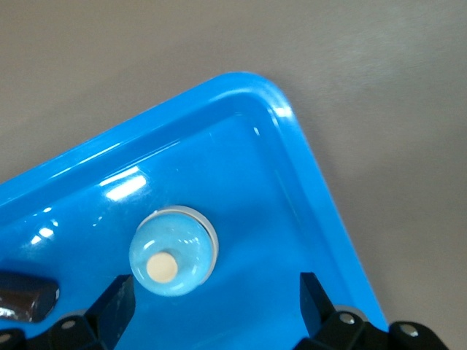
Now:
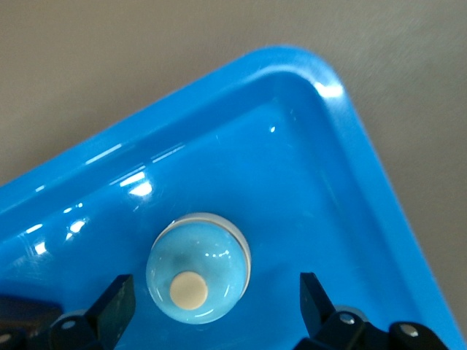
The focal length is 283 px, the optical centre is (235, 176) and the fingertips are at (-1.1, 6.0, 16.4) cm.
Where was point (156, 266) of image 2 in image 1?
[137, 248]
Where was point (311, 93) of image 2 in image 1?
[266, 112]
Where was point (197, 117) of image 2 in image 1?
[175, 127]
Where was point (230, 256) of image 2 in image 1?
[199, 242]
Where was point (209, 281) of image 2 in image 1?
[179, 261]
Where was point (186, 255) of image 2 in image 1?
[162, 240]
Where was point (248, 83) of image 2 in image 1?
[216, 101]
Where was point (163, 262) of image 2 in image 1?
[143, 244]
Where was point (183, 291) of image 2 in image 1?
[158, 268]
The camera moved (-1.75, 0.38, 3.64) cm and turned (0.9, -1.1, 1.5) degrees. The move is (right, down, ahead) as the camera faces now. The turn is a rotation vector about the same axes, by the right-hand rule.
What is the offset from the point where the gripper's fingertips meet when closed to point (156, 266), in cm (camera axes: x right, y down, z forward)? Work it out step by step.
In image 1: (137, 248)
Lens distortion: small
Corrected for the turn = (137, 248) rotated by (-0.9, 1.1, -1.5) degrees = (145, 255)
Parallax in x = 145 − 156 = -11 px
Pixels from centre = 145 − 235 = -90 px
Depth = (focal length × move right − pixels from centre × move ahead) ÷ parallax = (283 × (-1.75) − (-90) × 3.64) ÷ (-11) = (-495.25 − (-327.6)) ÷ (-11) = -167.65 ÷ (-11) = 15.2 cm
Right of the camera = (x − centre x) × depth ÷ focal length = (156 − 235) × 15.2 ÷ 283 = -4.2 cm
Down from the camera = (y − centre y) × depth ÷ focal length = (266 − 176) × 15.2 ÷ 283 = 4.8 cm
Offset = (right, down, depth) − fingertips = (-4.2, 4.8, 15.2) − (-1.1, 6.0, 16.4) = (-3.1, -1.2, -1.2) cm
Between the fingers? maybe
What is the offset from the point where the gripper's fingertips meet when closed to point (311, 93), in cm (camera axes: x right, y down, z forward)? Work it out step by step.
In image 1: (266, 112)
Lens distortion: small
Corrected for the turn = (266, 112) rotated by (-0.9, 1.1, -1.5) degrees = (270, 116)
Parallax in x = 270 − 311 = -41 px
Pixels from centre = 270 − 235 = 35 px
Depth = (focal length × move right − pixels from centre × move ahead) ÷ parallax = (283 × (-1.75) − 35 × 3.64) ÷ (-41) = (-495.25 − 127.4) ÷ (-41) = -622.65 ÷ (-41) = 15.2 cm
Right of the camera = (x − centre x) × depth ÷ focal length = (311 − 235) × 15.2 ÷ 283 = 4.1 cm
Down from the camera = (y − centre y) × depth ÷ focal length = (93 − 176) × 15.2 ÷ 283 = -4.5 cm
Offset = (right, down, depth) − fingertips = (4.1, -4.5, 15.2) − (-1.1, 6.0, 16.4) = (5.2, -10.5, -1.2) cm
Between the fingers? no
